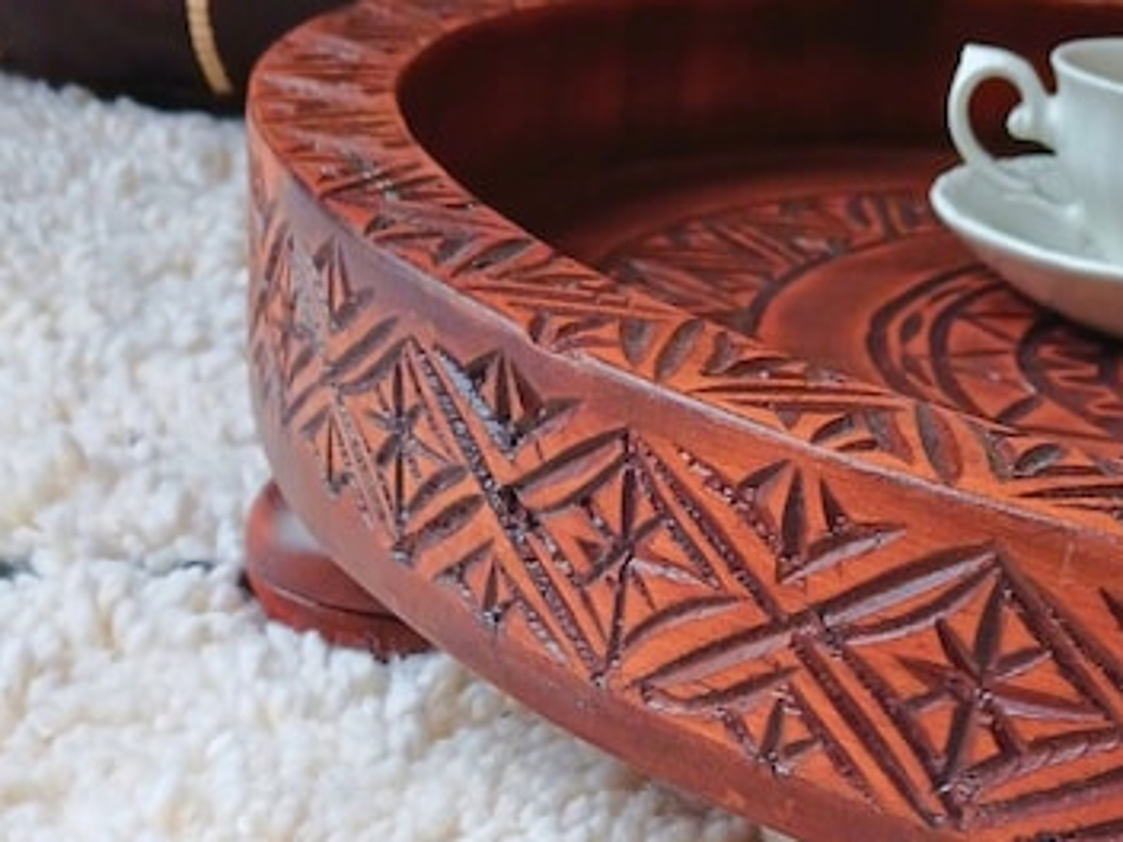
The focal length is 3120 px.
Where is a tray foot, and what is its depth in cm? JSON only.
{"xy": [314, 585], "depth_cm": 74.6}
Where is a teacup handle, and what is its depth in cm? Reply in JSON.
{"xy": [990, 71], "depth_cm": 79.4}
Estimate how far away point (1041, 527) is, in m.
0.559
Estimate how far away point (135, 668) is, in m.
0.737
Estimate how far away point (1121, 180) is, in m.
0.753
